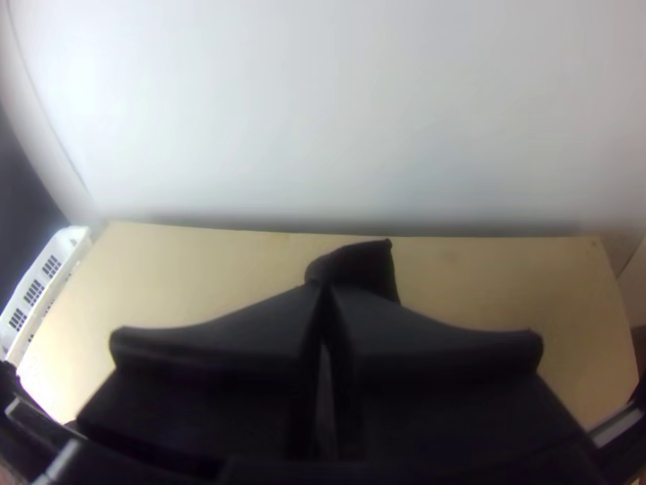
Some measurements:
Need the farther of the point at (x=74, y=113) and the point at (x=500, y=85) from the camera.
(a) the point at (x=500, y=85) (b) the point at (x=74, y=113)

(b) the point at (x=74, y=113)

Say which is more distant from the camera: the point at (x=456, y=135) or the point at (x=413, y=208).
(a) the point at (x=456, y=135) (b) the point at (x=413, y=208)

(b) the point at (x=413, y=208)

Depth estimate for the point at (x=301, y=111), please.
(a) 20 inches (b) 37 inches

(a) 20 inches

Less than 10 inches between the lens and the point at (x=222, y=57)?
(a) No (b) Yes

(a) No

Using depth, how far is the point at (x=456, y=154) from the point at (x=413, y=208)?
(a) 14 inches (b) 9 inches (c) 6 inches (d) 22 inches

(c) 6 inches

